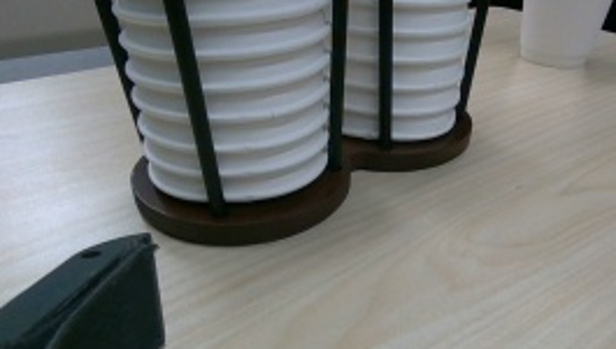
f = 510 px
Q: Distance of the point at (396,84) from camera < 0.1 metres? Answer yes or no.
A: No.
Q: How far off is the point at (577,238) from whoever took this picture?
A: 0.214 metres.
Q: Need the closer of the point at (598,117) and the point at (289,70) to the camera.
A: The point at (289,70).
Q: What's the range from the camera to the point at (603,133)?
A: 0.309 metres.
